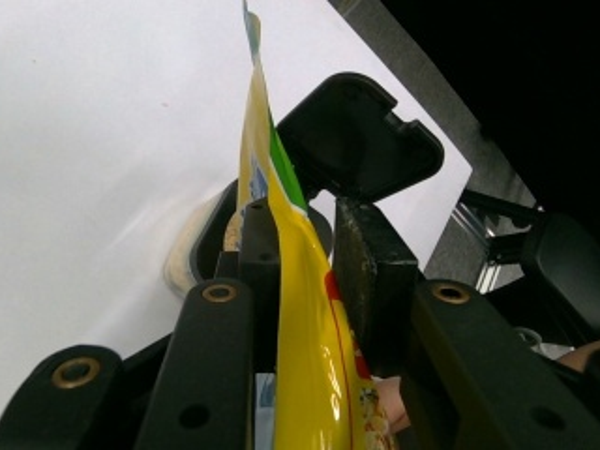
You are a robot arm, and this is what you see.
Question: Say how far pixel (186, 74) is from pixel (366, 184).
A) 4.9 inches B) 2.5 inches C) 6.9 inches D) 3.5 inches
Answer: C

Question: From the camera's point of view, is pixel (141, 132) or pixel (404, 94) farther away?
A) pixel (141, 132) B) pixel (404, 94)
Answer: B

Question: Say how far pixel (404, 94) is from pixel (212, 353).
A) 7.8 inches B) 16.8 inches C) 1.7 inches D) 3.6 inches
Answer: B

